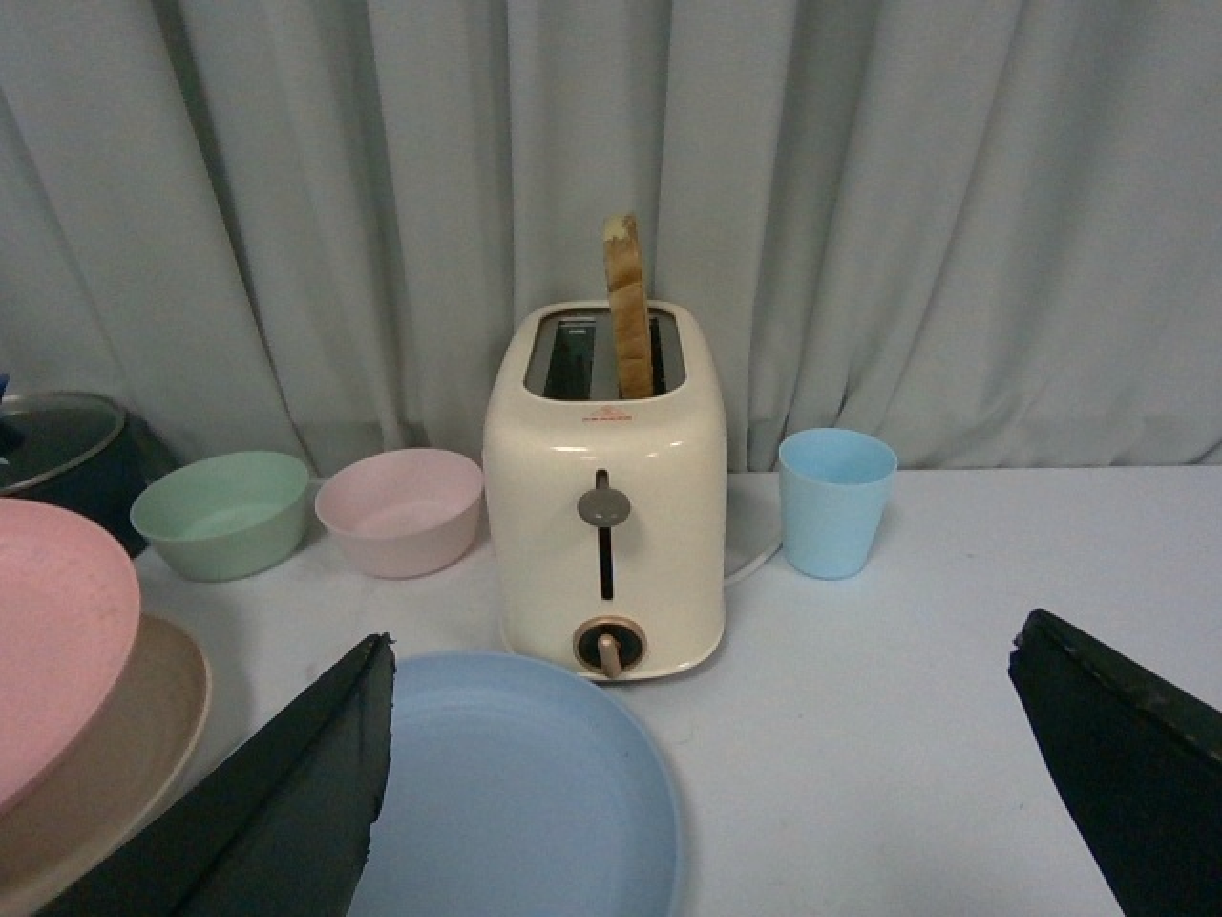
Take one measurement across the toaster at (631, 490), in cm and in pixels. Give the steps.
Real size ≈ 12.2 cm
Edge pixels: (485, 490), (724, 490)
Apparent size = 724 - 485 = 239 px
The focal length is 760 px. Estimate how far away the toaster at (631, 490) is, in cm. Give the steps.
Distance = focal length · real size / apparent size = 760 · 12.2 / 239 = 38.8 cm
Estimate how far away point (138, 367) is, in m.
0.558
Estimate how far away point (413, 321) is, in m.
0.537
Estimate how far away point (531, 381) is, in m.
0.418
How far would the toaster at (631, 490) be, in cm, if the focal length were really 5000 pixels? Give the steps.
Distance = focal length · real size / apparent size = 5000 · 12.2 / 239 = 255.2 cm
